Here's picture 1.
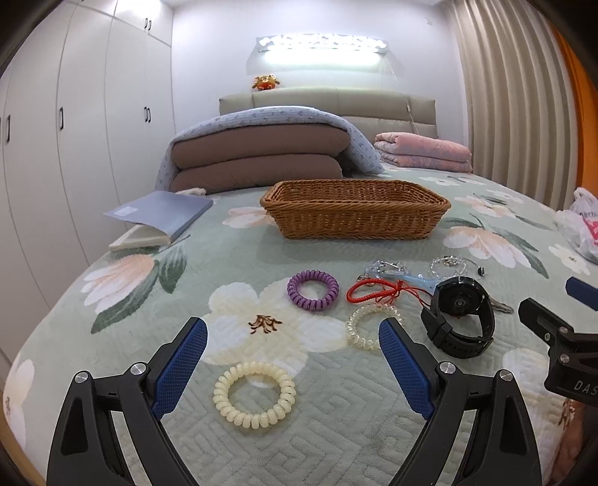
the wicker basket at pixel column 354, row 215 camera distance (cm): 30.6
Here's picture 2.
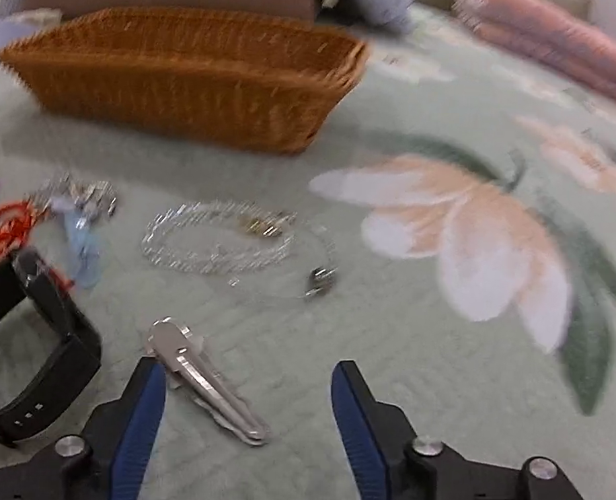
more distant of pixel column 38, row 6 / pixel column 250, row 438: pixel column 38, row 6
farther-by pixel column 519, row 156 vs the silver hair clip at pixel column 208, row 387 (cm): 22.2
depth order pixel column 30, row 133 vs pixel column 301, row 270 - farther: pixel column 30, row 133
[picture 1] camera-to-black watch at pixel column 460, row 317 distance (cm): 17.3
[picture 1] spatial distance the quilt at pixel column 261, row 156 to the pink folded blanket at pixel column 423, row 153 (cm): 105.2
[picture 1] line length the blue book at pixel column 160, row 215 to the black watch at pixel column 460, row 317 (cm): 53.4
